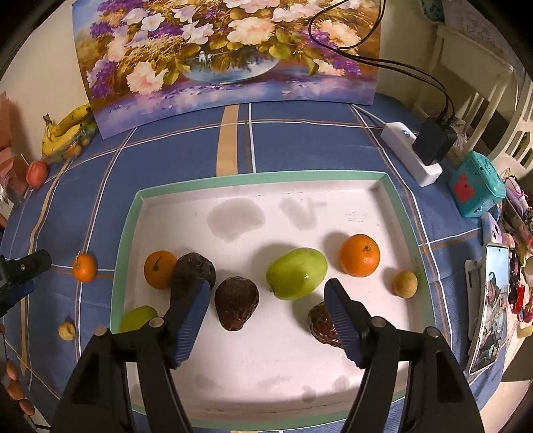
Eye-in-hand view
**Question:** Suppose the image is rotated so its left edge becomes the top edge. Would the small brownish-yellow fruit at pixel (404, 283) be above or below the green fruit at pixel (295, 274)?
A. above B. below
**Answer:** B. below

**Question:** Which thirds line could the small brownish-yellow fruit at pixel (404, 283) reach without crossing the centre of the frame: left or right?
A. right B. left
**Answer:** A. right

